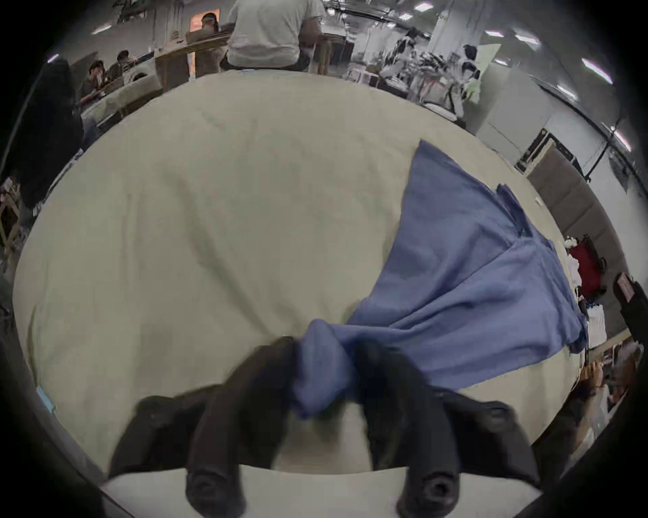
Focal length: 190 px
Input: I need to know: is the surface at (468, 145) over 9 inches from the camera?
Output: yes
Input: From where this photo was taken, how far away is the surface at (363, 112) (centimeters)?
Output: About 34.2 centimeters from the camera.
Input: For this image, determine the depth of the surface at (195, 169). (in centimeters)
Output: Its depth is about 16.7 centimeters.
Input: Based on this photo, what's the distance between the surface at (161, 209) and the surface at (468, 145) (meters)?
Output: Best guess: 0.813 meters.
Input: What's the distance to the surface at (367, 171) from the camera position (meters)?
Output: Approximately 0.211 meters.
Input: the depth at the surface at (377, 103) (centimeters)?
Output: Estimated at 42.4 centimeters.
